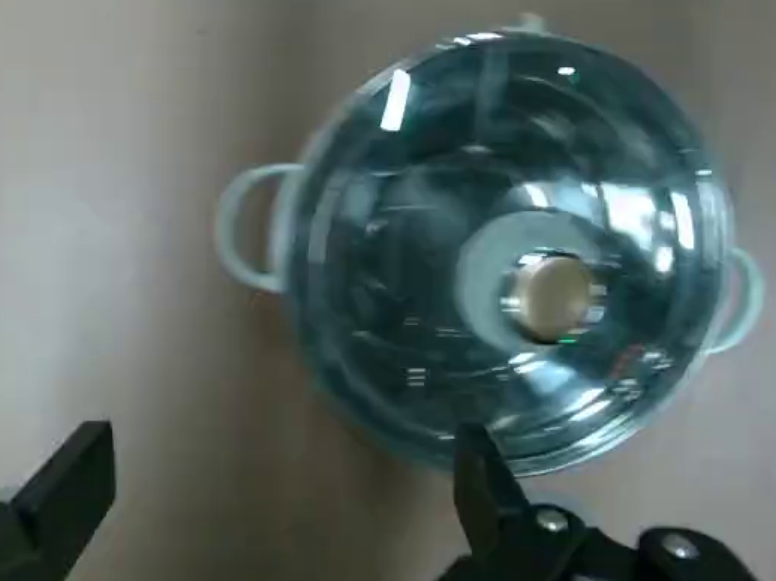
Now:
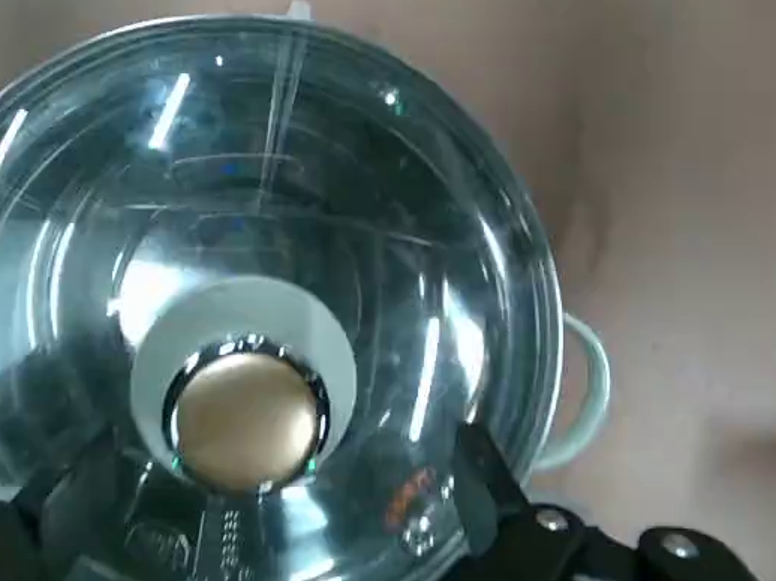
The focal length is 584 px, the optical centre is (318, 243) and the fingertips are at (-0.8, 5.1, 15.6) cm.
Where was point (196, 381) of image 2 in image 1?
[533, 276]
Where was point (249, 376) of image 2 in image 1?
[561, 268]
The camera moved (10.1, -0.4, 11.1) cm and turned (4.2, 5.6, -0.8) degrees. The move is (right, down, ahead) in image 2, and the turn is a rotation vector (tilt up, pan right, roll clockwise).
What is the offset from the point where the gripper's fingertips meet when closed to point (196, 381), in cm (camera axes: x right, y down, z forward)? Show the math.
Match in image 1: (533, 276)
Lens distortion: small
Corrected for the turn = (533, 276) rotated by (-4.2, -5.6, 0.8) degrees = (471, 320)
Shift in x = 471 - 196 = 275 px
Pixels from centre = 471 - 318 = 153 px
Depth = (focal length * move right - pixels from centre * move ahead) / shift = (584 * 10.1 - 153 * 11.1) / 275 = (5898.4 - 1698.3) / 275 = 4200.1 / 275 = 15.3 cm
Right of the camera = (x - centre x) * depth / focal length = (196 - 318) * 15.3 / 584 = -3.2 cm
Down from the camera = (y - centre y) * depth / focal length = (381 - 243) * 15.3 / 584 = 3.6 cm
From the fingertips = (right, down, depth) - fingertips = (-3.2, 3.6, 15.3) - (-0.8, 5.1, 15.6) = (-2.4, -1.5, -0.3) cm
If I closed now, would that point be between the fingertips? maybe
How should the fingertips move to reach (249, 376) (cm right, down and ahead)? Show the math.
Match in image 1: (561, 268)
Lens distortion: small
Corrected for the turn = (561, 268) rotated by (-4.2, -5.6, 0.8) degrees = (497, 312)
Shift in x = 497 - 249 = 248 px
Pixels from centre = 497 - 318 = 179 px
Depth = (focal length * move right - pixels from centre * move ahead) / shift = (584 * 10.1 - 179 * 11.1) / 248 = (5898.4 - 1986.9) / 248 = 3911.5 / 248 = 15.8 cm
Right of the camera = (x - centre x) * depth / focal length = (249 - 318) * 15.8 / 584 = -1.9 cm
Down from the camera = (y - centre y) * depth / focal length = (376 - 243) * 15.8 / 584 = 3.6 cm
From the fingertips = (right, down, depth) - fingertips = (-1.9, 3.6, 15.8) - (-0.8, 5.1, 15.6) = (-1.1, -1.5, 0.2) cm
If I closed now, would that point be between the fingertips? maybe
